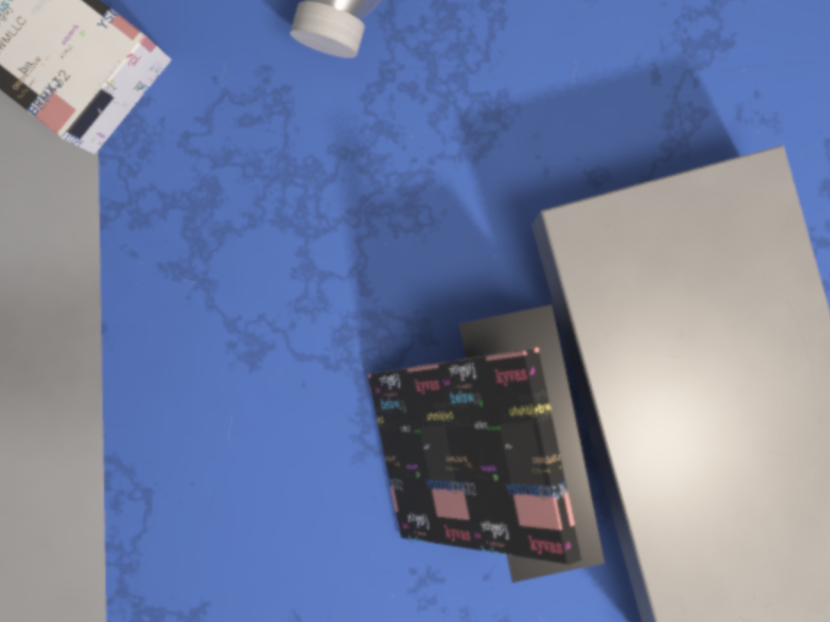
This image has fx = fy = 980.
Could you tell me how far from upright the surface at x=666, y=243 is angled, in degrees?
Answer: 90
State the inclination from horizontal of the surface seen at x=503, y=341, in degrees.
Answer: 0
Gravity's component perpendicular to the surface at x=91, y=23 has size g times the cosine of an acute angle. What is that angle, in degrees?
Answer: 0
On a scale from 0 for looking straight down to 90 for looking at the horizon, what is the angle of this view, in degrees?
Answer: 3
